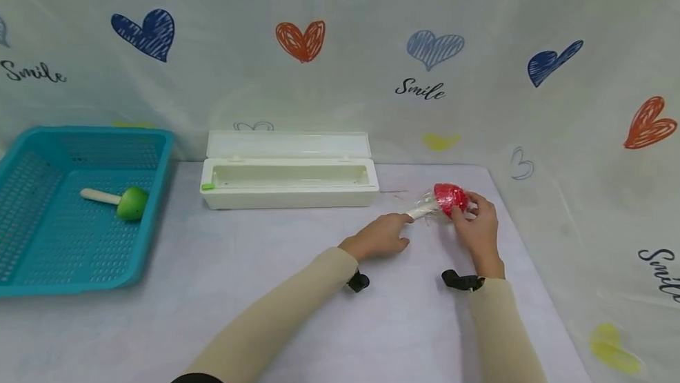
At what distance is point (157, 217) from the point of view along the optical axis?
0.629 metres

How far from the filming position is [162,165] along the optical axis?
1.917 feet

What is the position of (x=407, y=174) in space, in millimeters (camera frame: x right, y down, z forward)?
(172, -48, 821)

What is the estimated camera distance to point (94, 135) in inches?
24.73

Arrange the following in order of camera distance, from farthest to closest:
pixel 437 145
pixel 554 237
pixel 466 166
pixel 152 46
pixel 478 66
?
pixel 466 166
pixel 437 145
pixel 554 237
pixel 478 66
pixel 152 46

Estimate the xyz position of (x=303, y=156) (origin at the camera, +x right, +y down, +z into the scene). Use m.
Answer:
(-0.075, -0.080, 0.672)

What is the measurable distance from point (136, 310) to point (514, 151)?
83.0 cm

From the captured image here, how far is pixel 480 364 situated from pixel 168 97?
2.358ft

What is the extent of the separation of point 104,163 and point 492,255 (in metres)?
0.792

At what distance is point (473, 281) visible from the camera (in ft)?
1.809

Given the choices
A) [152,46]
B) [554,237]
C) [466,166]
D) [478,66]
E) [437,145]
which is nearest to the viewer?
[152,46]

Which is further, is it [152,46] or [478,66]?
[478,66]

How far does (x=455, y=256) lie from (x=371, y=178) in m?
0.251

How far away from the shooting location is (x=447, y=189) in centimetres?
68.3

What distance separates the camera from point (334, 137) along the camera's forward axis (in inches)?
27.52

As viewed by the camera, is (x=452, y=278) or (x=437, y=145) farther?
(x=437, y=145)

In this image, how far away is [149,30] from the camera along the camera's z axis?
443mm

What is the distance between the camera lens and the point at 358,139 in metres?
0.705

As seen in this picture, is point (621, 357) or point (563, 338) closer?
point (621, 357)

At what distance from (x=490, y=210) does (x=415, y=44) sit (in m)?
0.359

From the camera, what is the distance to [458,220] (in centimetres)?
61.4

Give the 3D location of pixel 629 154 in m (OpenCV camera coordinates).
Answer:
(0.449, -0.064, 0.507)

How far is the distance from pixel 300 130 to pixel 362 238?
0.991ft
